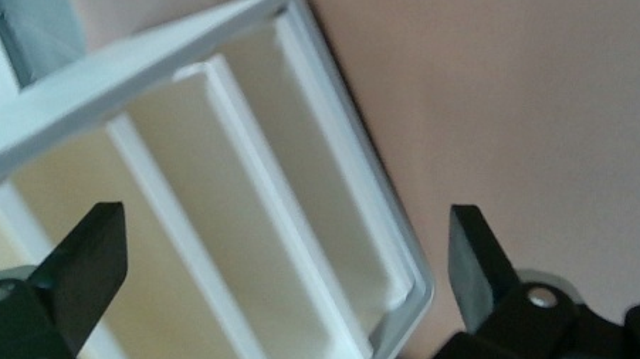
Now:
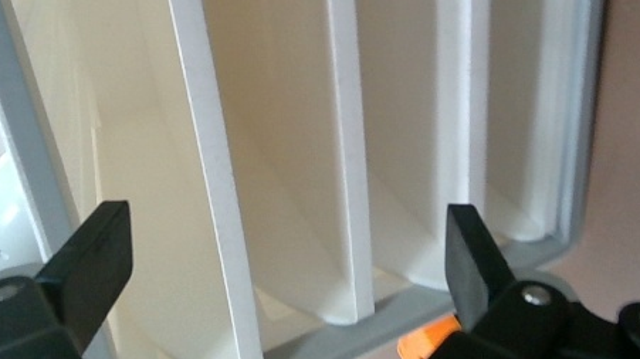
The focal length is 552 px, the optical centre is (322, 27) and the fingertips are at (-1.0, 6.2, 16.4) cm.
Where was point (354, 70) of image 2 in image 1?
[198, 251]
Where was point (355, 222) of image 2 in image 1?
[251, 354]
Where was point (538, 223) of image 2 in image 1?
[400, 286]
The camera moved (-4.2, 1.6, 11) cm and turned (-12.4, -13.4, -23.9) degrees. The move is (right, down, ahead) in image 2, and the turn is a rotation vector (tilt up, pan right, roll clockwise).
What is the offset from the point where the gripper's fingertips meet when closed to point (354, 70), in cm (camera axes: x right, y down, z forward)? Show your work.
In image 1: (198, 251)
Lens distortion: small
Without the rotation = (198, 251) rotated by (12.4, 13.4, 23.9) degrees = (280, 82)
Disparity in x = 280 − 354 = -74 px
Pixels from centre = 280 − 322 = -42 px
Depth = (focal length × move right − pixels from centre × move ahead) / disparity = (552 × (-4.2) − (-42) × 11) / (-74) = (-2318.4 − (-462)) / (-74) = -1856.4 / (-74) = 25.1 cm
Right of the camera = (x − centre x) × depth / focal length = (354 − 322) × 25.1 / 552 = 1.5 cm
Down from the camera = (y − centre y) × depth / focal length = (70 − 27) × 25.1 / 552 = 2.0 cm
Offset = (right, down, depth) − fingertips = (1.5, 2.0, 25.1) − (-1.0, 6.2, 16.4) = (2.5, -4.2, 8.7) cm
Would the fingertips close on that exact spot? no
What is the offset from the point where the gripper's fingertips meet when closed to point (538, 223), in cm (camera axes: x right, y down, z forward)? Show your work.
In image 1: (400, 286)
Lens distortion: small
Without the rotation = (400, 286) rotated by (12.4, 13.4, 23.9) degrees = (437, 196)
Disparity in x = 437 − 538 = -101 px
Pixels from centre = 437 − 322 = 115 px
Depth = (focal length × move right − pixels from centre × move ahead) / disparity = (552 × (-4.2) − 115 × 11) / (-101) = (-2318.4 − 1265) / (-101) = -3583.4 / (-101) = 35.5 cm
Right of the camera ≈ 14.0 cm
Down from the camera ≈ 12.7 cm
Offset = (right, down, depth) − fingertips = (14.0, 12.7, 35.5) − (-1.0, 6.2, 16.4) = (15.0, 6.5, 19.1) cm
Would the fingertips close on that exact spot? no
